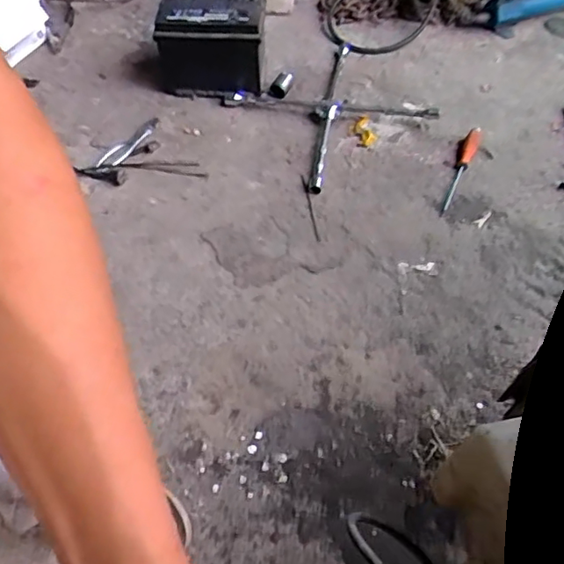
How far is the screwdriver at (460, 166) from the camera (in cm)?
123.1
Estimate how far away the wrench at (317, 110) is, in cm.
136.4
